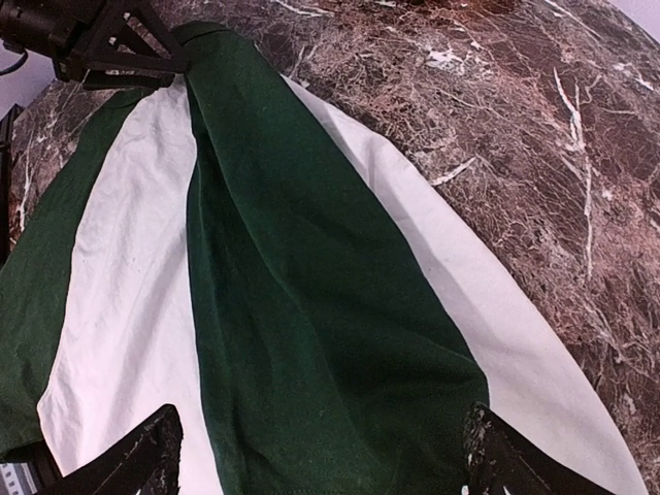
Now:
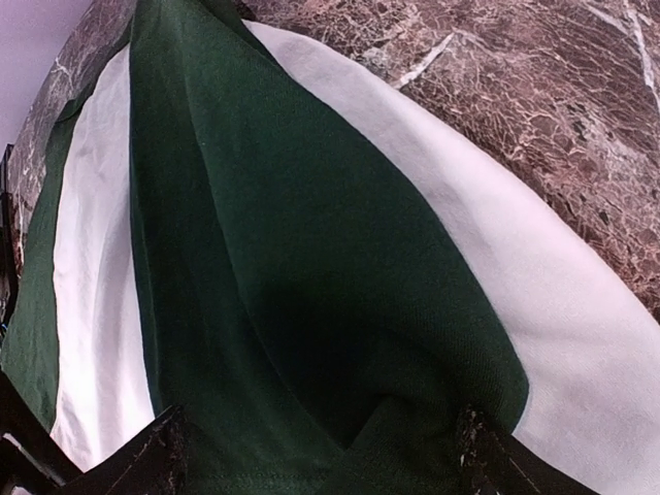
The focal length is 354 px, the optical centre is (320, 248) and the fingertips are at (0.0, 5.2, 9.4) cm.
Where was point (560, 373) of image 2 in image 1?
[507, 373]
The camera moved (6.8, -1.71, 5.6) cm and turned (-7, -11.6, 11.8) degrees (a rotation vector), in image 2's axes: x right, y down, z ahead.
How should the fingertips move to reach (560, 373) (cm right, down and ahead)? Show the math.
Match in image 1: (507, 373)
Lens distortion: large, but it has little effect on this depth
Without the rotation = (507, 373) rotated by (7, 11.6, -11.8) degrees = (624, 288)
Disparity in y = 288 - 373 = -85 px
Pixels from centre = 288 - 248 = 40 px
Depth = (focal length × move down - pixels from centre × move ahead) / disparity = (354 × (-1.71) - 40 × 5.6) / (-85) = (-605.34 - 224) / (-85) = -829.34 / (-85) = 9.8 cm
Right of the camera ≈ 8.3 cm
Down from the camera ≈ 4.3 cm
From the fingertips = (right, down, depth) - fingertips = (8.3, 4.3, 9.8) - (0.0, 5.2, 9.4) = (8.3, -0.9, 0.4) cm
Between the fingers? no
